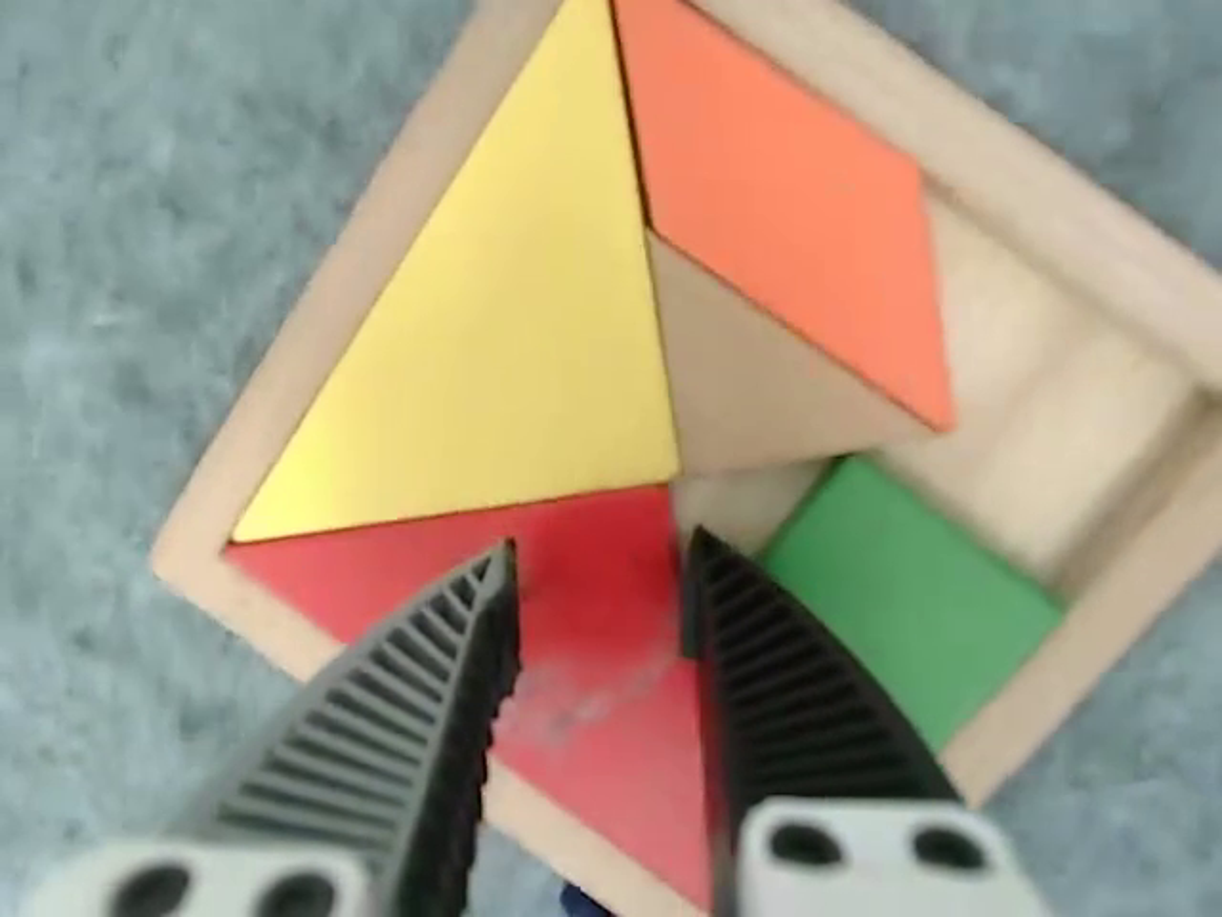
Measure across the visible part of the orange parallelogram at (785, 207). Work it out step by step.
Actual size ≈ 2.3 cm
Endpoints: (733, 283), (849, 117)
Size in pixels = √((849 - 733)² + (283 - 117)²) = 203 px
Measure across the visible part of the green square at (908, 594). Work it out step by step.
Actual size ≈ 3.6 cm
Endpoints: (805, 500), (1005, 683)
Size in pixels = √((1005 - 805)² + (683 - 500)²) = 271 px
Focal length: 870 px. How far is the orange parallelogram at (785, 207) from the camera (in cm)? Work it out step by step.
Depth = focal length · actual size / size in pixels = 870 · 2.3 / 203 = 9.9 cm
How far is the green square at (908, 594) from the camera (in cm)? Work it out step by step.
Depth = focal length · actual size / size in pixels = 870 · 3.6 / 271 = 11.6 cm
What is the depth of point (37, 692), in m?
0.132
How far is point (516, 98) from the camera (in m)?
0.104
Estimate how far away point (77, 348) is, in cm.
12.2
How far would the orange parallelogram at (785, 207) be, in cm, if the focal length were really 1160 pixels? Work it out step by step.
Depth = focal length · actual size / size in pixels = 1160 · 2.3 / 203 = 13.1 cm
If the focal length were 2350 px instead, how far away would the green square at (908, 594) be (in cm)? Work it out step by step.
Depth = focal length · actual size / size in pixels = 2350 · 3.6 / 271 = 31.2 cm
